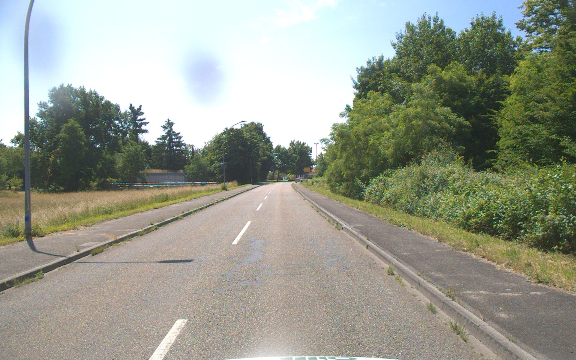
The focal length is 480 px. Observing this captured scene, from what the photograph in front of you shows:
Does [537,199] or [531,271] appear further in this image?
[537,199]

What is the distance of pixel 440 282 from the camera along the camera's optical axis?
21.9 ft

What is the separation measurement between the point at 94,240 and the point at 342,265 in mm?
6555

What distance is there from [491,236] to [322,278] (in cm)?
642

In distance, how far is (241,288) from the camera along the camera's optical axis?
6.74 m

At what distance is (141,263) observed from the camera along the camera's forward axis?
29.6 ft

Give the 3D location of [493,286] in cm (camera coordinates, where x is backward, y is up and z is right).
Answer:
(-638, -137, 265)

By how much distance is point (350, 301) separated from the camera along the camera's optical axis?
19.7 feet

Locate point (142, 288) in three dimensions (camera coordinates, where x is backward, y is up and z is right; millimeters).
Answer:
(-6850, -1496, -2130)

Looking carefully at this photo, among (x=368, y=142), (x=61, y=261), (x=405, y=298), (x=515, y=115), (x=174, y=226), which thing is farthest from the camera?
(x=368, y=142)

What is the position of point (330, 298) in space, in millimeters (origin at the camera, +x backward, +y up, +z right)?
(-6194, -1476, 482)

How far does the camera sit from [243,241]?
11.6 metres

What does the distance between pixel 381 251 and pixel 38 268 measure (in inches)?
247

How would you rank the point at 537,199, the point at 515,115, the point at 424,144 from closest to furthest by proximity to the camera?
the point at 537,199 → the point at 515,115 → the point at 424,144

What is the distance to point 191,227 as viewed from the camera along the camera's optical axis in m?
15.5

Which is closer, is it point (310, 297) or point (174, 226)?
point (310, 297)

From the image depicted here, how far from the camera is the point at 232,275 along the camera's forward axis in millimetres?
7519

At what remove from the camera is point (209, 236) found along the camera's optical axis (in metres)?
12.9

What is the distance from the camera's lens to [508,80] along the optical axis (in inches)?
1373

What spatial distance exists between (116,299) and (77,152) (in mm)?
79124

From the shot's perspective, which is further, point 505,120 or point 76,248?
point 505,120

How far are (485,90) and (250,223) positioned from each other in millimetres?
28215

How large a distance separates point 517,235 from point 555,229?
2055 millimetres
